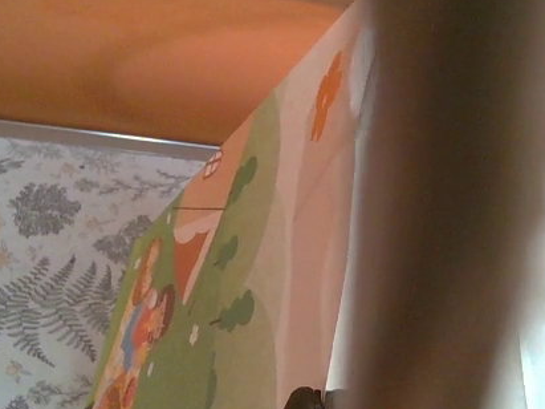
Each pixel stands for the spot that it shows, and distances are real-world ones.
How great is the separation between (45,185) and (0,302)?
4.95 inches

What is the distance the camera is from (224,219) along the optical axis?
7.30 inches

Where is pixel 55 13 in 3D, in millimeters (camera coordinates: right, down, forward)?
(-195, -171, 489)

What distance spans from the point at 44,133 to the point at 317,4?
0.993 ft

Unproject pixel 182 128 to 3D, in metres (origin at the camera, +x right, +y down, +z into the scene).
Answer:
(-0.099, -0.084, 0.592)

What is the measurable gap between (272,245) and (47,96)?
1.575 feet

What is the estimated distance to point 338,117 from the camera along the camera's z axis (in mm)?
139

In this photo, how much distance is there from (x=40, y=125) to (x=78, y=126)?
38 millimetres

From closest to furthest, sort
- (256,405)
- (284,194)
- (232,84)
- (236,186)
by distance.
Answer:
1. (256,405)
2. (284,194)
3. (236,186)
4. (232,84)

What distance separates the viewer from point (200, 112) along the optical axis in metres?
0.579

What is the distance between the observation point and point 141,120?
0.581 meters

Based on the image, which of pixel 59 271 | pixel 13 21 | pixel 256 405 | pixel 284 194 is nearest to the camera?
pixel 256 405

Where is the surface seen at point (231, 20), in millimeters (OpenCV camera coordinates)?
(-38, -173, 504)

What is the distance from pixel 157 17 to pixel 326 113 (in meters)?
0.402

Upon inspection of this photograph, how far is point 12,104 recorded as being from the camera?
21.91 inches

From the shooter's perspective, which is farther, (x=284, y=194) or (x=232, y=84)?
(x=232, y=84)

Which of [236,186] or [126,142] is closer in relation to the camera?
[236,186]

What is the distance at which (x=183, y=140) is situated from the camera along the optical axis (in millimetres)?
603

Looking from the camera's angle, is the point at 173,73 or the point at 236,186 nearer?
the point at 236,186

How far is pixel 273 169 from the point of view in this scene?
163mm

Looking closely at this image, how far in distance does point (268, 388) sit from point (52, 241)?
1.273 feet

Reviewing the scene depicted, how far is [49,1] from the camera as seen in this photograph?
0.481 meters

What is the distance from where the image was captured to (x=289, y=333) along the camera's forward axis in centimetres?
12.7
